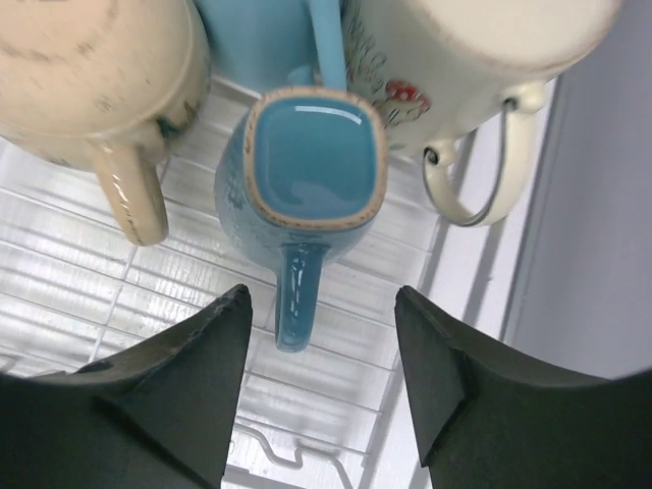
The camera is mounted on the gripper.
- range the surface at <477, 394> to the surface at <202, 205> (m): 0.24
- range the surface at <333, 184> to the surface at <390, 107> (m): 0.08
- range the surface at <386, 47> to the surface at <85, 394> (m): 0.16
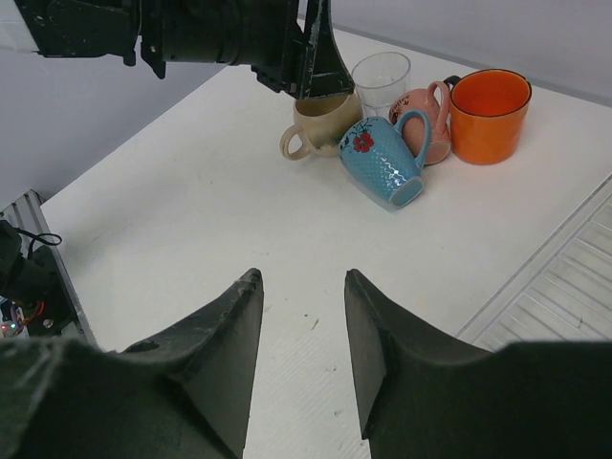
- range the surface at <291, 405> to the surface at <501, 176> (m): 0.37
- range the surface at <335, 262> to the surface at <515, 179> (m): 0.25
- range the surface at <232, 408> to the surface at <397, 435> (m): 0.04
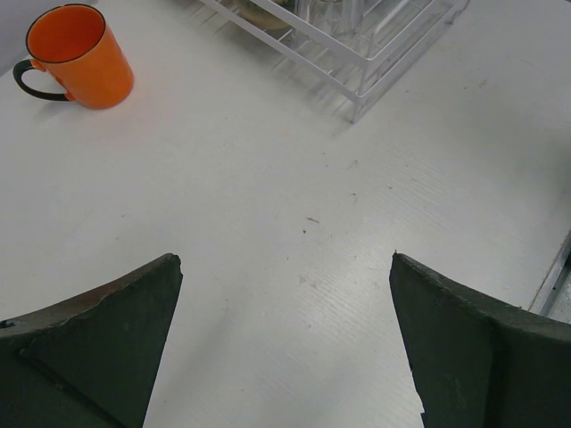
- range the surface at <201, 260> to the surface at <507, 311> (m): 0.33
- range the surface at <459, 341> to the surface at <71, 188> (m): 0.45
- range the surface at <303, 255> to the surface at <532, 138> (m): 0.31
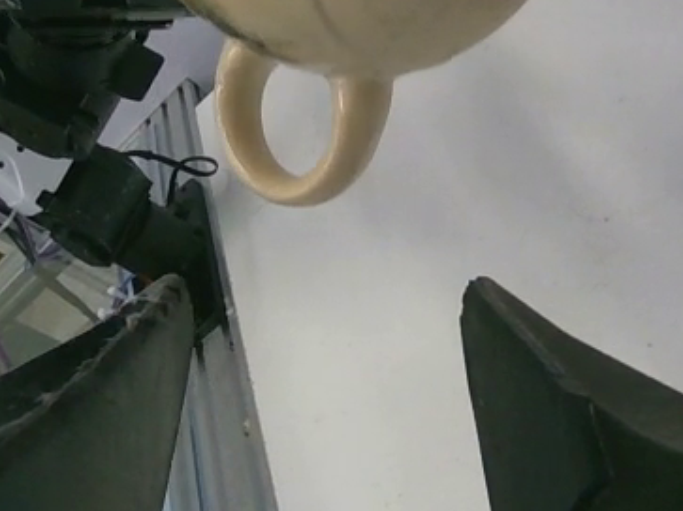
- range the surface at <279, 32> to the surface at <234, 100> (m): 0.05
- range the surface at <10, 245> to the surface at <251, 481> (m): 0.65
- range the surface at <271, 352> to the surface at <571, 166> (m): 0.24
